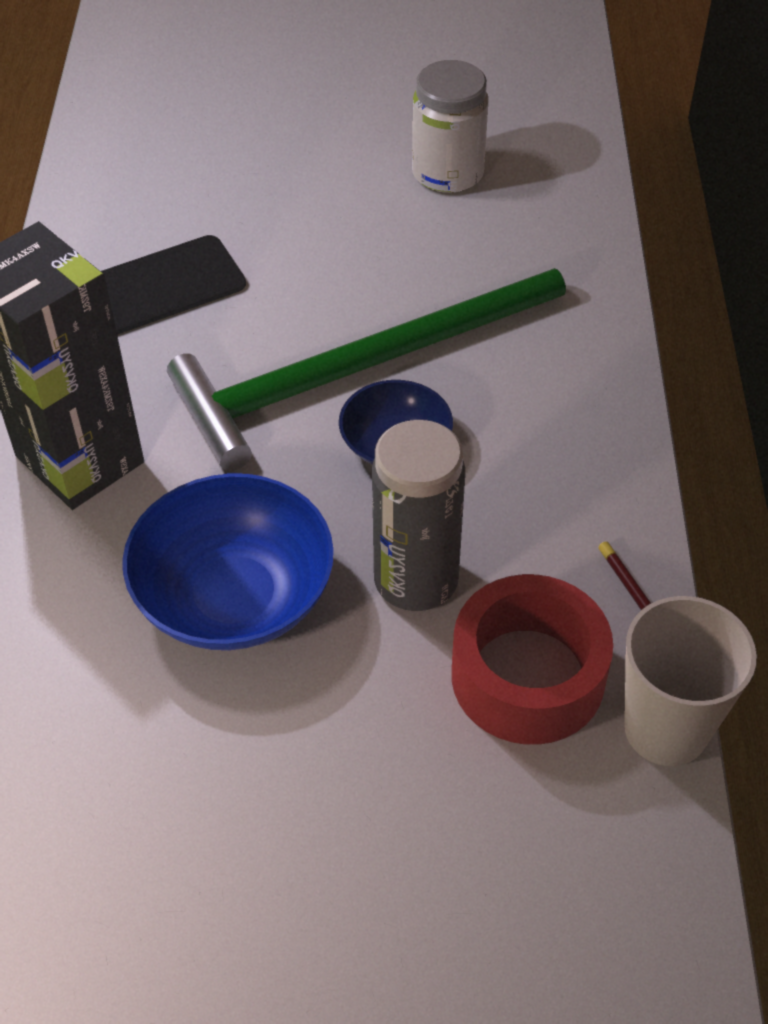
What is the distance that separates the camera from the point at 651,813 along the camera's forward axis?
90.7 cm

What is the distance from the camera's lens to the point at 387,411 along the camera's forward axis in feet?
3.66

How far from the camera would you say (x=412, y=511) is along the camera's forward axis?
90.8 centimetres

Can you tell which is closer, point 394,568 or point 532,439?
point 394,568

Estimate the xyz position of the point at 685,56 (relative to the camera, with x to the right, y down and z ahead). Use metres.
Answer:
(0.588, -0.889, 2.740)

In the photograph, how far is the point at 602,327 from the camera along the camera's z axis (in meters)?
1.18

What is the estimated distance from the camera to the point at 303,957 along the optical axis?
0.85 m

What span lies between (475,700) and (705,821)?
166 mm

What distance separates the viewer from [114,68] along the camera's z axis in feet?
4.63

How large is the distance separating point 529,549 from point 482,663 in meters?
0.14

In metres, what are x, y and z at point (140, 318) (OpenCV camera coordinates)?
(-0.204, -0.162, 1.178)

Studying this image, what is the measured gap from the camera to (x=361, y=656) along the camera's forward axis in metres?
0.98

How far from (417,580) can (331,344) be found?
283mm

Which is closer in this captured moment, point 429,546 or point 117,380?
point 429,546

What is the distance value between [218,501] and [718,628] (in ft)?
1.22

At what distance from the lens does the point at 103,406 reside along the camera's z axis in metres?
1.02

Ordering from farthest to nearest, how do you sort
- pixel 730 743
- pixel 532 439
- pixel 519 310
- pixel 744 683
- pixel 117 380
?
pixel 730 743 > pixel 519 310 > pixel 532 439 > pixel 117 380 > pixel 744 683
